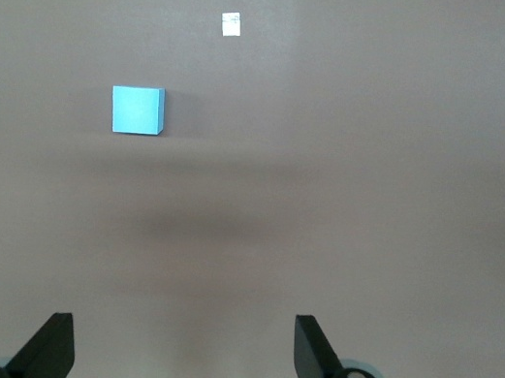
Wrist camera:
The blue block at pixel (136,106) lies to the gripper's left.
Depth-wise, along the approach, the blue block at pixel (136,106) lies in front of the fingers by 344 millimeters.
